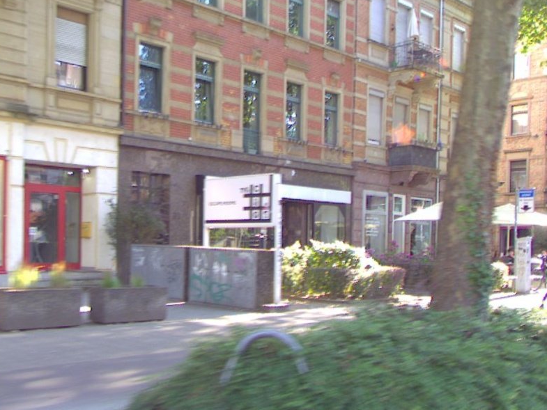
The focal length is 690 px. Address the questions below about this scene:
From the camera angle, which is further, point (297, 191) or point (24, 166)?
point (297, 191)

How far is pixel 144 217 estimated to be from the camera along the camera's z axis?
17.5 m

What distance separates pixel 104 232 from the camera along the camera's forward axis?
18654mm

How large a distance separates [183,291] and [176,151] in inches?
239

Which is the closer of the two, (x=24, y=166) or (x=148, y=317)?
(x=148, y=317)

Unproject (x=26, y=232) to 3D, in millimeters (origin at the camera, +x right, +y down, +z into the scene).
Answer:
(-6531, 690, 17549)

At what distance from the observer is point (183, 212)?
21.0 metres

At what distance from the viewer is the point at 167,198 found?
68.0ft

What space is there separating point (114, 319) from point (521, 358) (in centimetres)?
716

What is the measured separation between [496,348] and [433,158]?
81.2 feet

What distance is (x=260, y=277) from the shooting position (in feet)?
48.1

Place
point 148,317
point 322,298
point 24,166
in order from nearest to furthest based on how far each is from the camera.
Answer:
point 148,317
point 322,298
point 24,166

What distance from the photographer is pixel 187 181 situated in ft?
69.4

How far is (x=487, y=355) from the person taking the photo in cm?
600

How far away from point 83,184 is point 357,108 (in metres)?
12.8

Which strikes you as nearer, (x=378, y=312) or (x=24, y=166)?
(x=378, y=312)

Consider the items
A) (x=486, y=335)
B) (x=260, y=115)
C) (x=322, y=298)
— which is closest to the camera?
(x=486, y=335)

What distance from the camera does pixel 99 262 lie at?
18.6 m

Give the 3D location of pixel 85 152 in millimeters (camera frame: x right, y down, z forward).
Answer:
(-5077, -1388, 18264)

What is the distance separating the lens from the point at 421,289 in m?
6.49

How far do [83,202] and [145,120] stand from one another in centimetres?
297

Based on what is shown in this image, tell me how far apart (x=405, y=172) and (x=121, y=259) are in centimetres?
1495

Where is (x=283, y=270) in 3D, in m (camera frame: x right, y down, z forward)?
(0.22, 1.62, 17.97)
